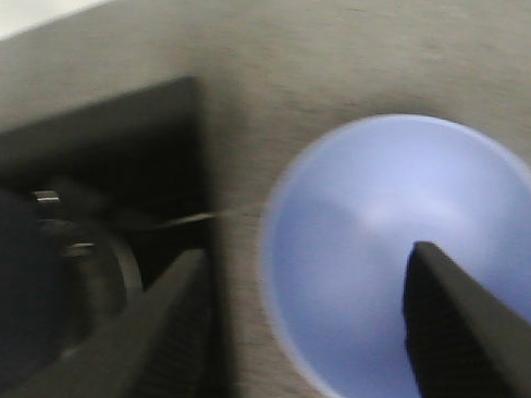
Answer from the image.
* **the blue bowl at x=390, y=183 sideways correction:** 0.051 m to the right.
* **the blue bowl ahead of fingertips along the tool axis:** 0.200 m.
